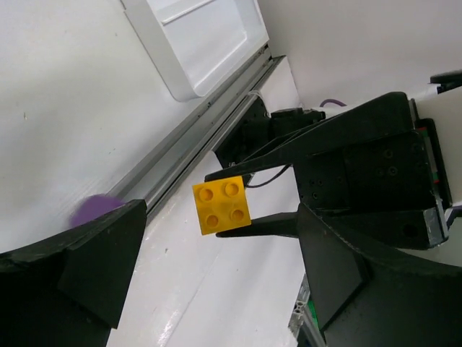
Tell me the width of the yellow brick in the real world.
That'd be about 0.031 m.
